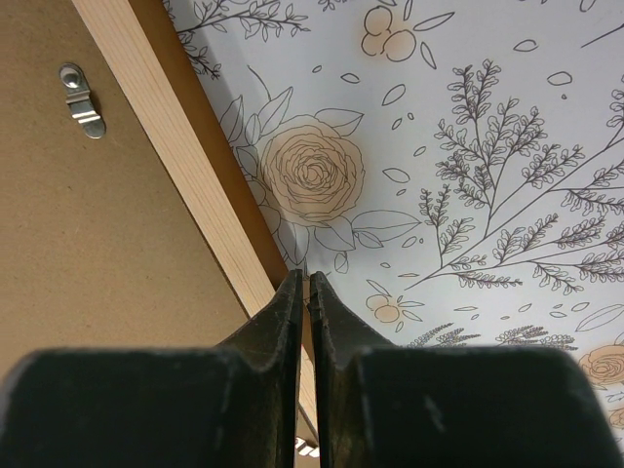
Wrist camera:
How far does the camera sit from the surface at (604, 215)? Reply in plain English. Its depth is about 13.6 cm.
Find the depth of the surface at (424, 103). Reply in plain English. 12.4 cm from the camera.
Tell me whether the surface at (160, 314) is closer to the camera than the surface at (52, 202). no
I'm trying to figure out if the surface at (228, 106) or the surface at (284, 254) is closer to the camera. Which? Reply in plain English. Looks like the surface at (228, 106).
